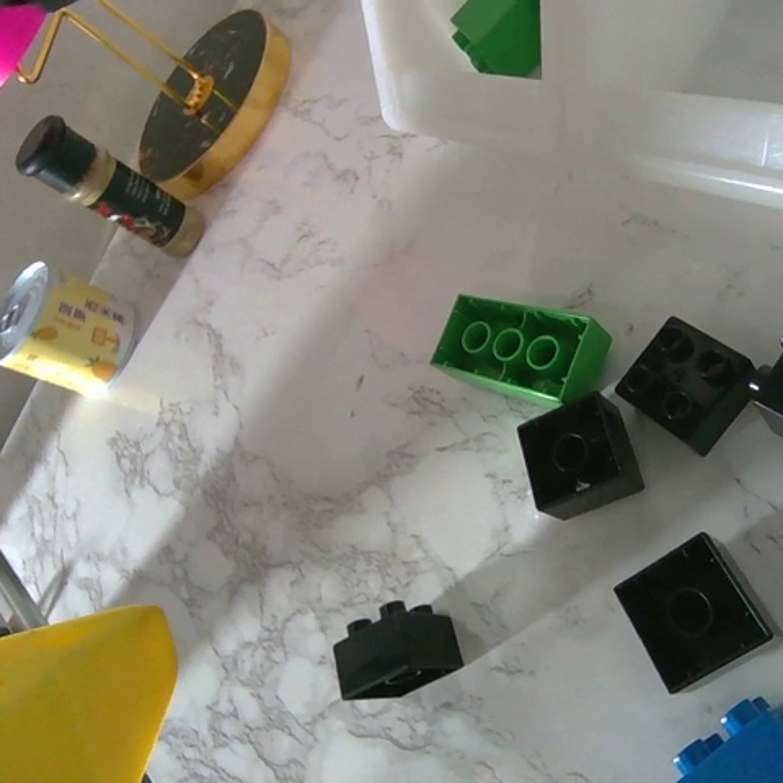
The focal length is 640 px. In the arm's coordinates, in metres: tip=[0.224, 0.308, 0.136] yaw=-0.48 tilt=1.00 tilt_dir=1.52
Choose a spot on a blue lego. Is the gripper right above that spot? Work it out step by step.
Blue lego: pixel (770, 746)
Going straight down, the gripper lands at: (696, 668)
Error right in the image ≈ 0.017 m
Error up in the image ≈ -0.017 m
Image right, in the arm's axes = (cos(yaw), sin(yaw)) = (cos(-0.48), sin(-0.48)) = (0.887, -0.462)
Image up, in the arm's axes = (-sin(yaw), cos(yaw)) = (0.462, 0.887)
Move = error right * image right + error up * image up = 0.017 * (0.887, -0.462) + (-0.017) * (0.462, 0.887) = (0.007, -0.023) m
New position = tip + move = (0.224, 0.308) + (0.007, -0.023) = (0.231, 0.285) m
Length of the move = sqrt(0.007^2 + (-0.023)^2) = 0.024 m
Lined up (within 0.02 m)? 0.024 >= 0.02, so no
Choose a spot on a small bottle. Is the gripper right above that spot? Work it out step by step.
Small bottle: pixel (56, 155)
Going straight down, the gripper lands at: (696, 668)
Error right in the image ≈ -0.313 m
Error up in the image ≈ 0.281 m
Image right, in the arm's axes = (cos(yaw), sin(yaw)) = (cos(-0.48), sin(-0.48)) = (0.887, -0.462)
Image up, in the arm's axes = (-sin(yaw), cos(yaw)) = (0.462, 0.887)
Move = error right * image right + error up * image up = -0.313 * (0.887, -0.462) + 0.281 * (0.462, 0.887) = (-0.148, 0.394) m
New position = tip + move = (0.224, 0.308) + (-0.148, 0.394) = (0.076, 0.702) m
Length of the move = sqrt((-0.148)^2 + 0.394^2) = 0.421 m
Lined up (within 0.02 m)? 0.421 >= 0.02, so no
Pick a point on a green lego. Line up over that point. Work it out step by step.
Green lego: pixel (535, 354)
Going straight down, the gripper lands at: (696, 668)
Error right in the image ≈ -0.045 m
Error up in the image ≈ 0.108 m
Image right, in the arm's axes = (cos(yaw), sin(yaw)) = (cos(-0.48), sin(-0.48)) = (0.887, -0.462)
Image up, in the arm's axes = (-sin(yaw), cos(yaw)) = (0.462, 0.887)
Move = error right * image right + error up * image up = -0.045 * (0.887, -0.462) + 0.108 * (0.462, 0.887) = (0.010, 0.117) m
New position = tip + move = (0.224, 0.308) + (0.010, 0.117) = (0.234, 0.425) m
Length of the move = sqrt(0.010^2 + 0.117^2) = 0.117 m
Lined up to begin with (within 0.02 m)? 0.117 >= 0.02, so no
